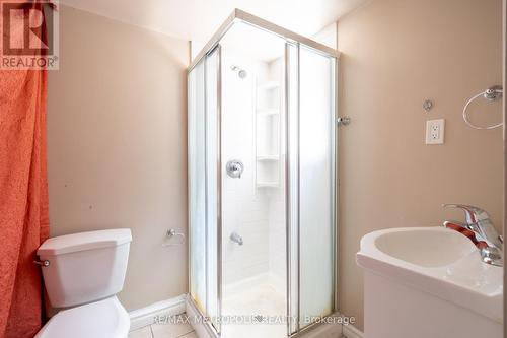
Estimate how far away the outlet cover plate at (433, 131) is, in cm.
111.4
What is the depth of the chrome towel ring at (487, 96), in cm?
91.7
